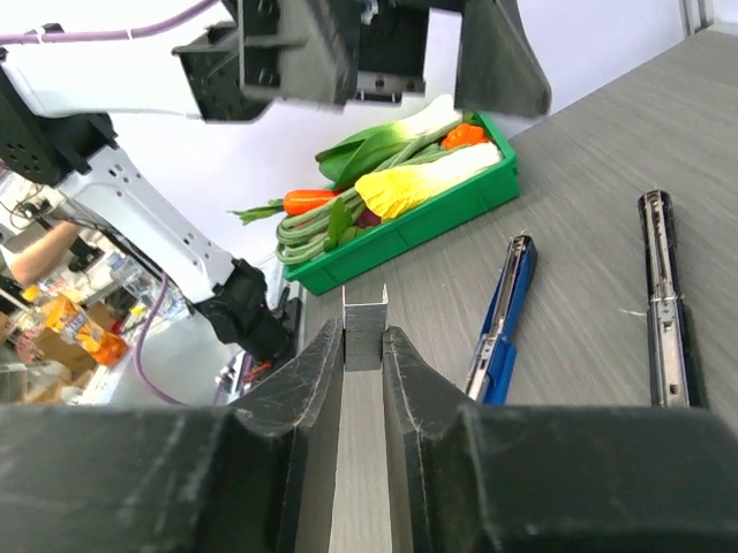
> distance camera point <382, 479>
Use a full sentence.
The depth of point <382, 479> is 414 mm.
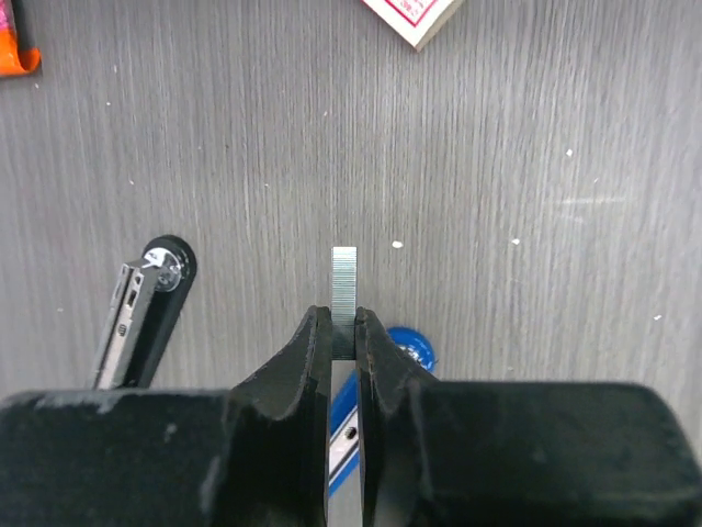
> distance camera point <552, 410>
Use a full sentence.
The depth of point <552, 410> is 34 mm.
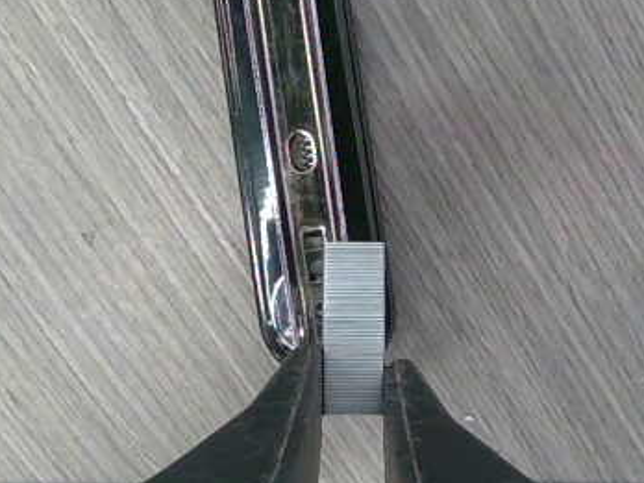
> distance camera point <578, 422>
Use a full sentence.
The depth of point <578, 422> is 201 mm.
